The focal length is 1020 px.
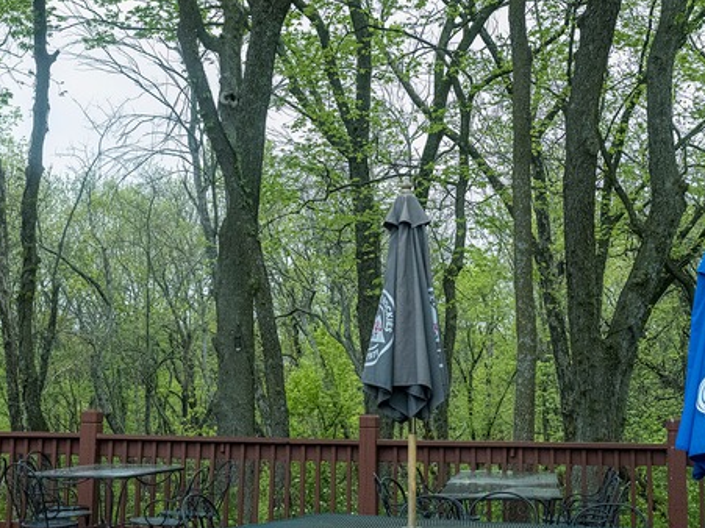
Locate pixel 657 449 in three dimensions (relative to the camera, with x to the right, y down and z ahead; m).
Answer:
(2.32, 1.41, 7.64)

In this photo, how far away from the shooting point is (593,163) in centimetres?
1044

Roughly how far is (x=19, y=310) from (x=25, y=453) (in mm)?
7487

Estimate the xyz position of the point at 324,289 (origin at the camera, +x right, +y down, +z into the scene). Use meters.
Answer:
(-0.75, 0.70, 27.76)

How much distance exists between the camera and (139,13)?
16963 mm

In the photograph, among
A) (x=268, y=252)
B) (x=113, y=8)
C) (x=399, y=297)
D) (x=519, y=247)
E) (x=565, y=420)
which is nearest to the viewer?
(x=399, y=297)

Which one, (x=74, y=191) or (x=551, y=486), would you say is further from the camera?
(x=74, y=191)

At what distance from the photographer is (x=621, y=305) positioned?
10563 mm

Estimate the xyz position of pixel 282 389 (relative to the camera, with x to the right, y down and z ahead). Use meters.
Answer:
(-1.09, 1.96, 16.04)

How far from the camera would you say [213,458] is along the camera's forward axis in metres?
8.55

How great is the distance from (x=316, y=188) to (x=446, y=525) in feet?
43.1

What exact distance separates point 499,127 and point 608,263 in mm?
7068

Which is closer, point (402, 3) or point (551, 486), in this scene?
point (551, 486)

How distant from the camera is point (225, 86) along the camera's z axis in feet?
38.7

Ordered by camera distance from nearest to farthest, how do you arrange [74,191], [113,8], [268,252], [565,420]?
[565,420] < [113,8] < [268,252] < [74,191]

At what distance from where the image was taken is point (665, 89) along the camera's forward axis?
10.8m

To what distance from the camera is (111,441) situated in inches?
348

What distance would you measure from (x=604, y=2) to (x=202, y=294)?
19.6 metres

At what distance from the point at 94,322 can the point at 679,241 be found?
60.6 feet

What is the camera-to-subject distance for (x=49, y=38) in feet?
56.4

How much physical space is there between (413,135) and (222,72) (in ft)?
23.2

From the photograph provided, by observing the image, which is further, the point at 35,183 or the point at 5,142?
the point at 5,142

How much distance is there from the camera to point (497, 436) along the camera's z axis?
1145 inches
